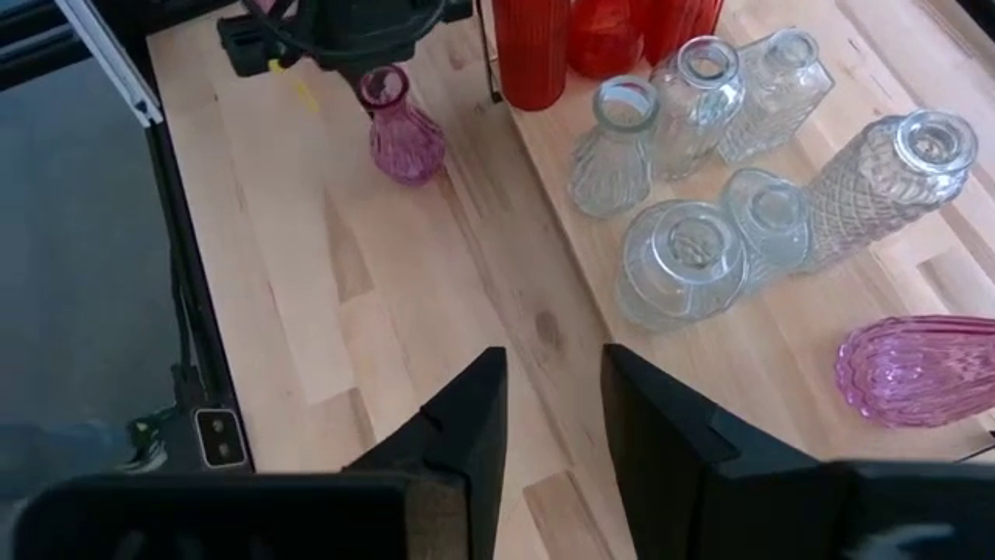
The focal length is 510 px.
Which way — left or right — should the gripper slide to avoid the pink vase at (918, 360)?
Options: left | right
left
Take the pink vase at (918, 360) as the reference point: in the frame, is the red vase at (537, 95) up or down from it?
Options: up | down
up
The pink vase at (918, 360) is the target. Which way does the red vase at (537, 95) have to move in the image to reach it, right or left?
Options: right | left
right
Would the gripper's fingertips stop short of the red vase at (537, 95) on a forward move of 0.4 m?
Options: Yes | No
No
